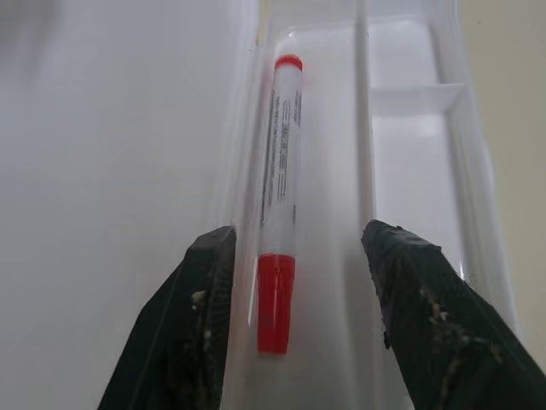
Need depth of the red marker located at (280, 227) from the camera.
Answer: The range from the camera to the red marker located at (280, 227) is 129 millimeters.
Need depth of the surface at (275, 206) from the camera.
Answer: The range from the camera to the surface at (275, 206) is 132 millimeters.
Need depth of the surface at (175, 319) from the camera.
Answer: The range from the camera to the surface at (175, 319) is 63 millimeters.
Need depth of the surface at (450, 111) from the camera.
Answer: The range from the camera to the surface at (450, 111) is 146 millimeters.
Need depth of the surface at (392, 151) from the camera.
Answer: The range from the camera to the surface at (392, 151) is 141 millimeters.
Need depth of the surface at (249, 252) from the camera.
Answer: The range from the camera to the surface at (249, 252) is 133 millimeters.
